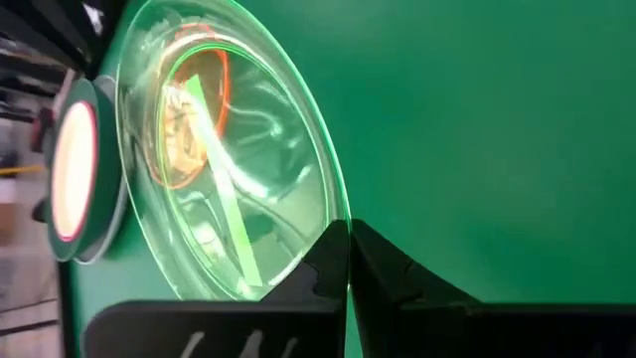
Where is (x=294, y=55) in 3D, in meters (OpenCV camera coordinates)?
(-0.018, -0.086, 0.217)

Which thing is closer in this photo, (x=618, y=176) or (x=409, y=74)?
(x=618, y=176)

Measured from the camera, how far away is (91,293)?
1.506 feet

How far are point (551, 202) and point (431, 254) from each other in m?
0.051

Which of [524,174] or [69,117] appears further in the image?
[69,117]

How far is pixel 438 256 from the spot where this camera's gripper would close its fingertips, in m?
0.055

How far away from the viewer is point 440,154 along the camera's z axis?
0.478 feet

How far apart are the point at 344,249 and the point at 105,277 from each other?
46.5 cm

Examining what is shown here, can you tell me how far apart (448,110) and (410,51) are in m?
0.039

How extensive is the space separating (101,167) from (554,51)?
428 millimetres

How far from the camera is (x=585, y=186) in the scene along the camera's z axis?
0.111 metres

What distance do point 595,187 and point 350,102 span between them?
117mm

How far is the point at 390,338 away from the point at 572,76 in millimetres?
116

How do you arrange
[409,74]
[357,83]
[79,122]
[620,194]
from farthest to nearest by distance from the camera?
[79,122]
[357,83]
[409,74]
[620,194]

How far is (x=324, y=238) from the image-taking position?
89mm

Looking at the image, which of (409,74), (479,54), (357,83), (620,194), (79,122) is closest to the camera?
(620,194)

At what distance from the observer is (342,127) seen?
0.185 m

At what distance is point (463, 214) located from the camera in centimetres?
13.7

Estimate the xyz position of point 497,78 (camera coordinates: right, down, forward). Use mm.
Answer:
(73, -43, 132)

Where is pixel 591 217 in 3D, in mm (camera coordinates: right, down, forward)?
(92, 12, 109)

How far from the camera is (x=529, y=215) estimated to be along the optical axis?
4.77 inches

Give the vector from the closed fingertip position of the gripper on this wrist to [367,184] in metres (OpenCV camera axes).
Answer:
(0.014, -0.018, 0.061)

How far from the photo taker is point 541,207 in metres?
0.119

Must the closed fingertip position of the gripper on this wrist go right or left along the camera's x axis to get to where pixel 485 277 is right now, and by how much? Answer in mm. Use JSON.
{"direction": "right", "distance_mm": 56}

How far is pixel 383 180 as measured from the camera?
0.165m

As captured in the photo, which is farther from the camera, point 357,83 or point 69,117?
point 69,117

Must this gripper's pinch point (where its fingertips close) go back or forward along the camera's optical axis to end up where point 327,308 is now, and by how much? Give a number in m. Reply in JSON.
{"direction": "back", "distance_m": 0.075}
